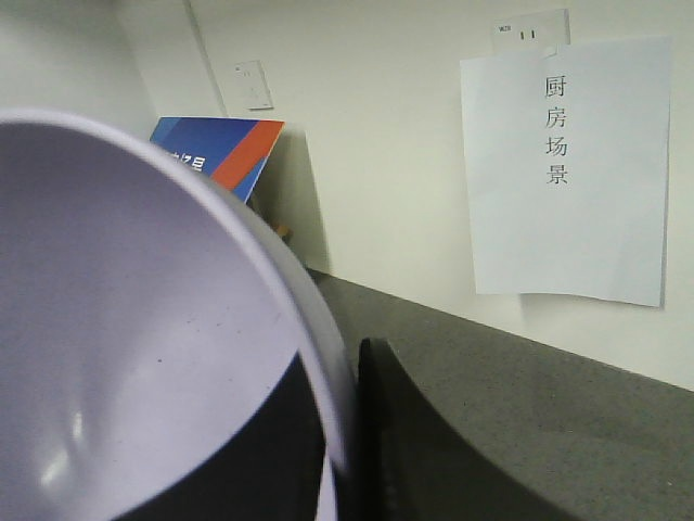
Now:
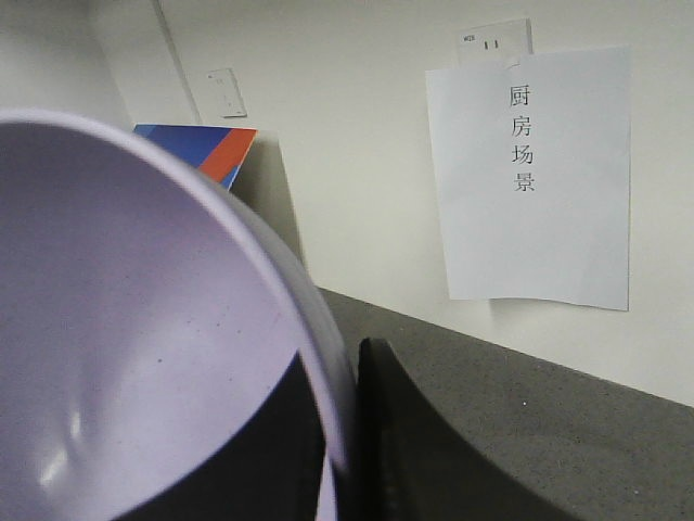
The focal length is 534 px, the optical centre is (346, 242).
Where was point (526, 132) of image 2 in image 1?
[561, 124]
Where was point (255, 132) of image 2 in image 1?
[282, 125]
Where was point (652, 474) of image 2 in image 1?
[685, 467]
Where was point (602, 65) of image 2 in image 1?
[642, 56]
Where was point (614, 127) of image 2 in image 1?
[653, 118]
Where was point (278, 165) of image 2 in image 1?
[303, 157]
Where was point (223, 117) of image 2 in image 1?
[250, 110]
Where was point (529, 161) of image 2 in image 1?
[563, 153]
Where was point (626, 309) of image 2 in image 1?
[659, 306]
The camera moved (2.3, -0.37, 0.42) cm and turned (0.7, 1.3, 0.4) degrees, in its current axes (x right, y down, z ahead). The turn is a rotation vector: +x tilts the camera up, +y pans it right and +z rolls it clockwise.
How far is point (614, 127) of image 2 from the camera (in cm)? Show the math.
In image 1: (653, 118)
Lens distortion: small
Corrected for the turn = (653, 118) rotated by (-0.7, -1.3, -0.4) degrees = (635, 124)
Parallax in x = 635 - 614 = 21 px
Pixels from centre = 635 - 346 = 289 px
Depth = (focal length * move right - pixels from centre * move ahead) / parallax = (534 * 2.3 - 289 * 0.42) / 21 = (1228.2 - 121.38) / 21 = 1106.82 / 21 = 52.7 cm
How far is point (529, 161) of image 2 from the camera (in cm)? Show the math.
In image 1: (563, 153)
Lens distortion: small
Corrected for the turn = (563, 153) rotated by (-0.7, -1.3, -0.4) degrees = (548, 159)
Parallax in x = 548 - 529 = 19 px
Pixels from centre = 548 - 346 = 202 px
Depth = (focal length * move right - pixels from centre * move ahead) / parallax = (534 * 2.3 - 202 * 0.42) / 19 = (1228.2 - 84.84) / 19 = 1143.36 / 19 = 60.2 cm
